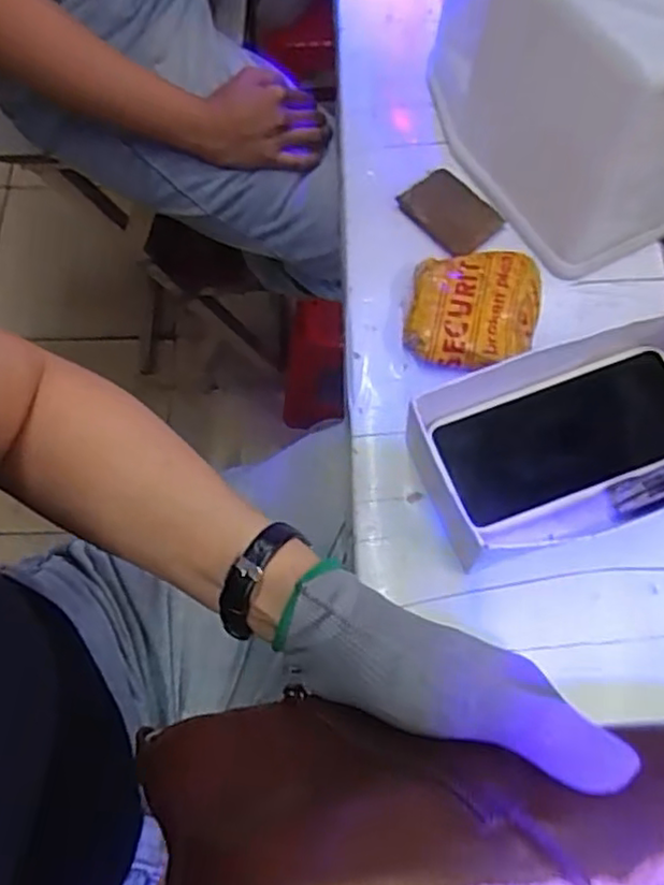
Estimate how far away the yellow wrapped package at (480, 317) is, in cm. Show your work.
Edges: (406, 310), (540, 309)
Actual size ≈ 9.2 cm
Size in the image = √((540 − 406)² + (310 − 309)²) = 134 px
Focal length ≈ 700 px
Distance from the camera = focal length × actual size / size in the image = 700 × 9.2 / 134 = 48.1 cm
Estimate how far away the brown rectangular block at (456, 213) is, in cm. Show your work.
Edges: (416, 182), (484, 244)
Actual size ≈ 7.0 cm
Size in the image = √((484 − 416)² + (244 − 182)²) = 92 px
Distance from the camera = focal length × actual size / size in the image = 700 × 7.0 / 92 = 53.3 cm
